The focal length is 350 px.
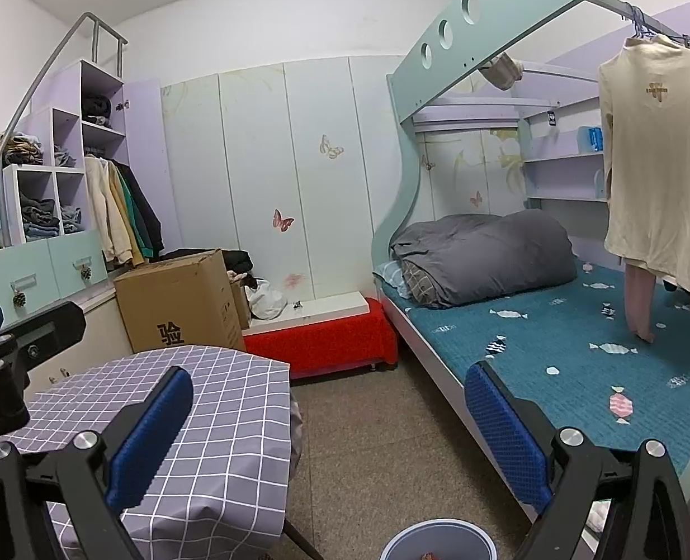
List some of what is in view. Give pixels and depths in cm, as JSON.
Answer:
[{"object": "floor", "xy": [383, 455], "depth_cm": 122.0}, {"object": "bin", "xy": [405, 550], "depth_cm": 61.0}]

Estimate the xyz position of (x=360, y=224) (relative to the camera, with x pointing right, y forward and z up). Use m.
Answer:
(0.092, 2.032, 0.331)

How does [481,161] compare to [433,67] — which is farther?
[481,161]

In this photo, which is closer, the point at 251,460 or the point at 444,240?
the point at 251,460

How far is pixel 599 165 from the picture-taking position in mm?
1377

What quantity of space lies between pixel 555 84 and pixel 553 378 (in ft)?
5.702

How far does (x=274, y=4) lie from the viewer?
166.4cm

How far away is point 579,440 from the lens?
0.227ft

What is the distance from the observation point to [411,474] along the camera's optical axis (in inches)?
42.98

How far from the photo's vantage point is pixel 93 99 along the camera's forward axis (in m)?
1.343

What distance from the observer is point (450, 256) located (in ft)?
4.894

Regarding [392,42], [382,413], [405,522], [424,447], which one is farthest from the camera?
[392,42]

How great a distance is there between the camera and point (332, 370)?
6.036 feet

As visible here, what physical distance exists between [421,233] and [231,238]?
1.092 metres

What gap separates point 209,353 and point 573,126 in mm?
2104

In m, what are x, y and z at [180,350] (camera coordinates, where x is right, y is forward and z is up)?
(-0.371, 0.708, -0.163)

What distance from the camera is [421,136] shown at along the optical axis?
194.6 centimetres

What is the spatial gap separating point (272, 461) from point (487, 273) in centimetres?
131.0
